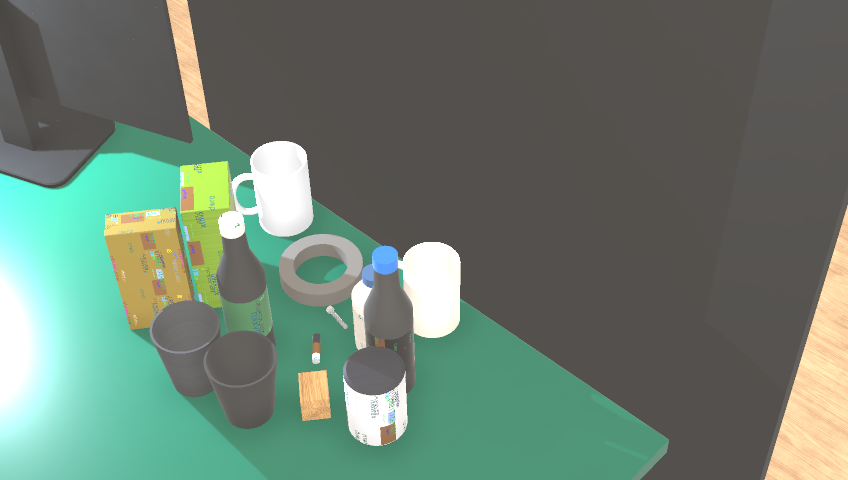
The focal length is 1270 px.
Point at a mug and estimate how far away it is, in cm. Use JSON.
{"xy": [432, 296], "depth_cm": 162.4}
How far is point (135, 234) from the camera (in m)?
1.58
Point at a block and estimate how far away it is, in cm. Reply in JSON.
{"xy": [314, 395], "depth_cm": 156.9}
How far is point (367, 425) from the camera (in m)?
1.53
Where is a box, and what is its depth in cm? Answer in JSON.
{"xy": [202, 224], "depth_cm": 161.4}
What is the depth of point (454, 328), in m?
1.69
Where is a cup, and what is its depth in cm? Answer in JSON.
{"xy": [243, 367], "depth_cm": 159.8}
